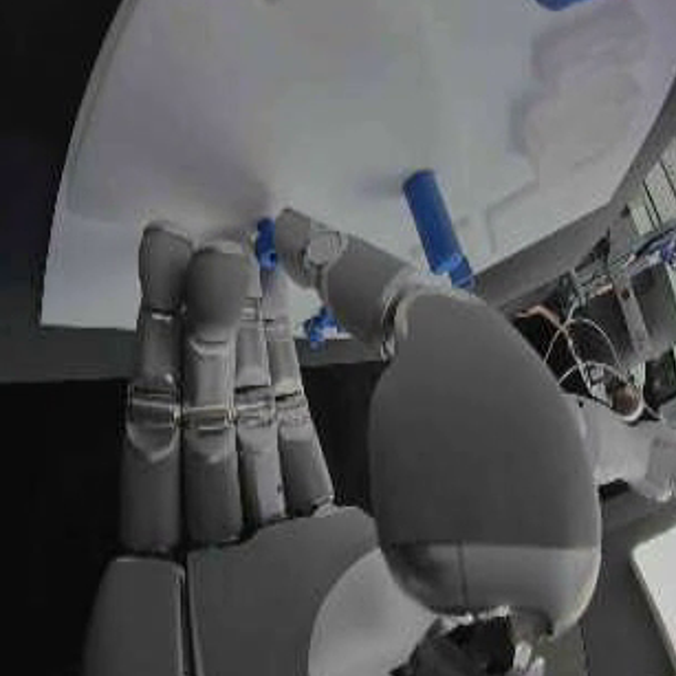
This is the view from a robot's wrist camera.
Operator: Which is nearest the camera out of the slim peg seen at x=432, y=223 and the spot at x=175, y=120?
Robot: spot at x=175, y=120
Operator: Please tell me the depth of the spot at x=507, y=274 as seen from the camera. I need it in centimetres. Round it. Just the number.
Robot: 42
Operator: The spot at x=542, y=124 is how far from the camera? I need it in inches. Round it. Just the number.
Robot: 5
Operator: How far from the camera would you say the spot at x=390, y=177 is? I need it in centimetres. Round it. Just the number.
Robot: 13
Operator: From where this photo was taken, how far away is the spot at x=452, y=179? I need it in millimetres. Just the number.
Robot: 150
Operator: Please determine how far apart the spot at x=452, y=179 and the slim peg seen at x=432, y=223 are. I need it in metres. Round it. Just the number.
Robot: 0.05
